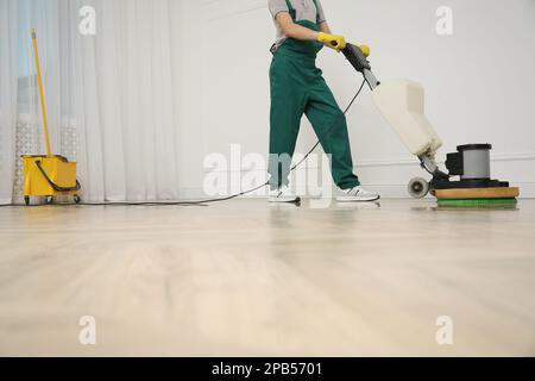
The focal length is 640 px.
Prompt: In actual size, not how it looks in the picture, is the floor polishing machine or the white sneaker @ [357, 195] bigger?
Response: floor polishing machine

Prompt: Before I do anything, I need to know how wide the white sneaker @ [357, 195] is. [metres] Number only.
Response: 0.09

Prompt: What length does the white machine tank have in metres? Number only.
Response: 0.48

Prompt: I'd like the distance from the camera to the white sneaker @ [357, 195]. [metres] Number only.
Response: 3.97

